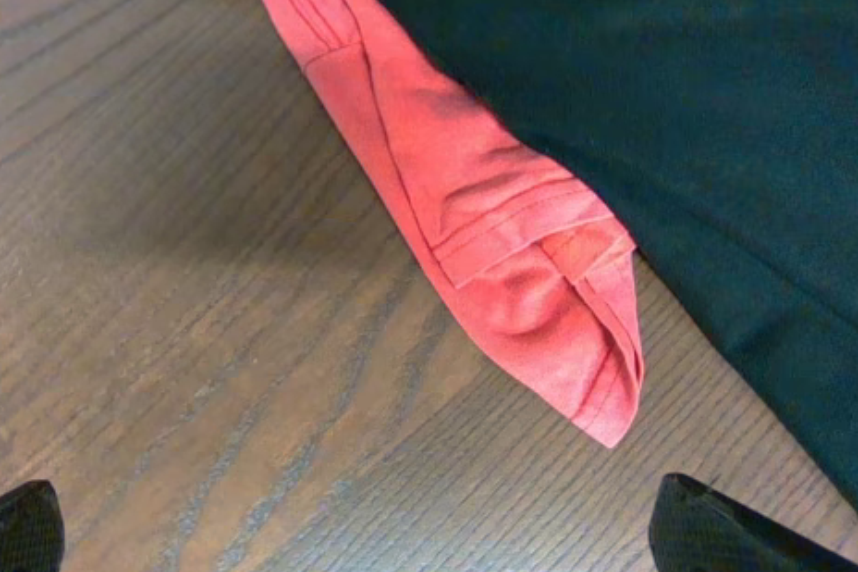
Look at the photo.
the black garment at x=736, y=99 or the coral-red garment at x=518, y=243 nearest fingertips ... The coral-red garment
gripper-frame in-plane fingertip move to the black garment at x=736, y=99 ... Right by 146 mm and up by 50 mm
